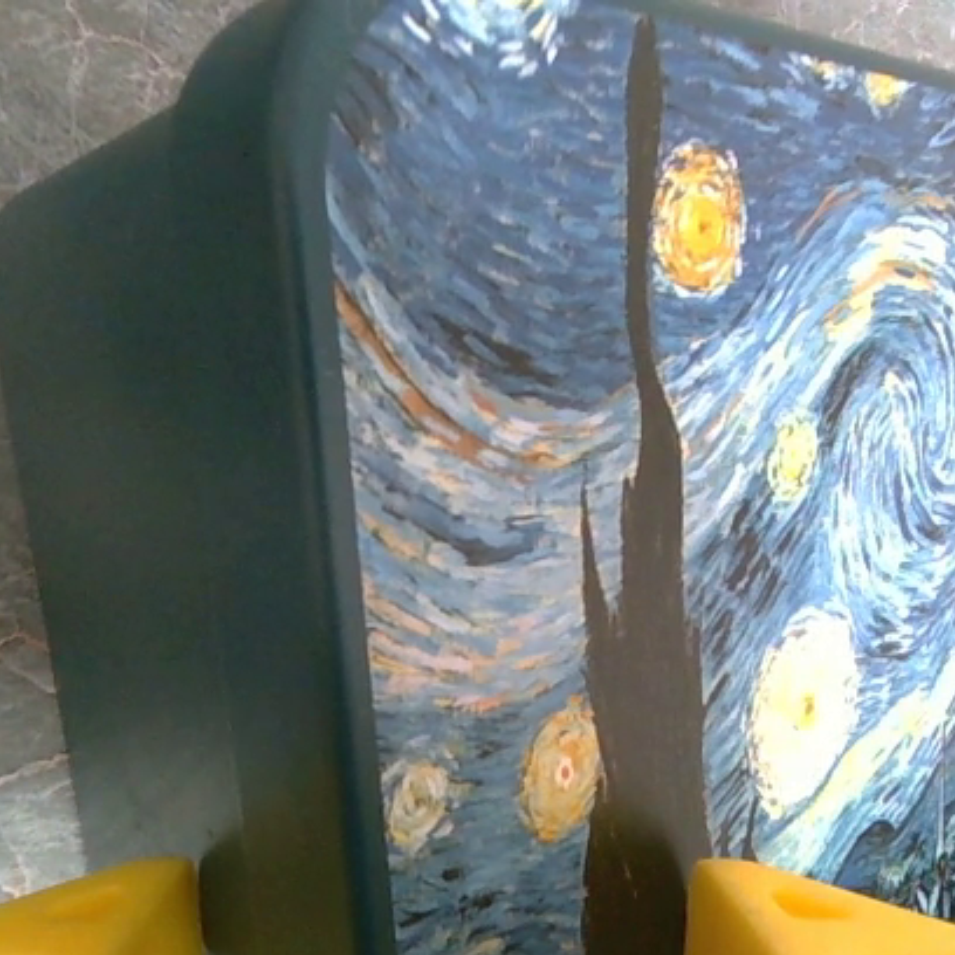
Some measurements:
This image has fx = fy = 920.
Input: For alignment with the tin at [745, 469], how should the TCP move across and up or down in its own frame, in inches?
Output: You'd move 1.1 inches right and 1.7 inches up.
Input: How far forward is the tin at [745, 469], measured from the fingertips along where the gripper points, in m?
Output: About 0.011 meters, forward only.
